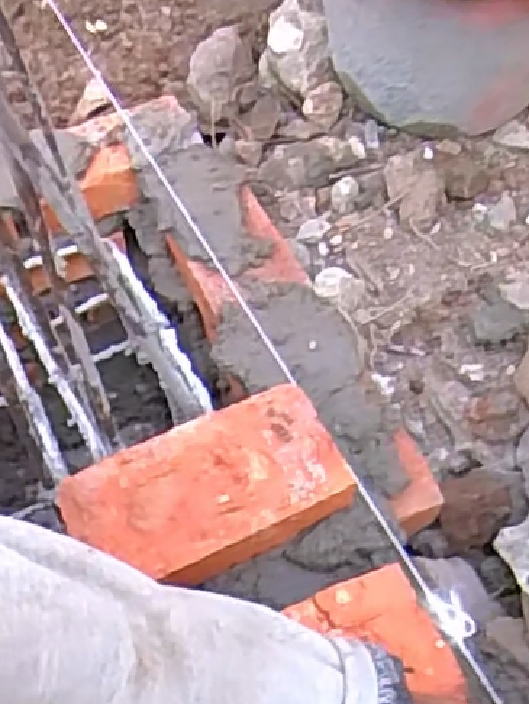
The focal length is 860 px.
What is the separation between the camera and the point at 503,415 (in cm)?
59.5

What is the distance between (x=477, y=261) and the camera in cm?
68.9

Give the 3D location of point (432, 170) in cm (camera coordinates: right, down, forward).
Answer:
(13.6, -14.7, 70.0)

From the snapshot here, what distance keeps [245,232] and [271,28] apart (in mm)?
272

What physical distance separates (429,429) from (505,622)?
147 millimetres

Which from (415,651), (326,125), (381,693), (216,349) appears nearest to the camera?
(381,693)

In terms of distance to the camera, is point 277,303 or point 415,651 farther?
point 277,303

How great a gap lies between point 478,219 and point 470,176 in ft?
0.124

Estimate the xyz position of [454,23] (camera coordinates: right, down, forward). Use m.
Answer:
(0.134, -0.230, 0.612)

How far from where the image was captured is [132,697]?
0.281 meters

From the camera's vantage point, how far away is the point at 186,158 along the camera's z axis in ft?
2.374

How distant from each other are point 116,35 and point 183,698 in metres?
0.710

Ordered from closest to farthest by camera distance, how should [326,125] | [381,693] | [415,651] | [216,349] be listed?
[381,693] < [415,651] < [216,349] < [326,125]

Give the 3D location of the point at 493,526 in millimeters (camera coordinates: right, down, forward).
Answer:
(155, 118, 574)

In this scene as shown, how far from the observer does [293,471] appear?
0.486m

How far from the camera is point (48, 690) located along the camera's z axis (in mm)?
263

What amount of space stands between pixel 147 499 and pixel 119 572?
18.2 cm

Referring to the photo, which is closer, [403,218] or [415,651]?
[415,651]

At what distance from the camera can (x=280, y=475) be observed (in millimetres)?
485

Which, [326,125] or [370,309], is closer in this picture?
[370,309]

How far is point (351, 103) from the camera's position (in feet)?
2.552

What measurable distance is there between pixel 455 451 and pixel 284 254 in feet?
0.660

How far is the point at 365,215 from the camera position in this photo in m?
0.711
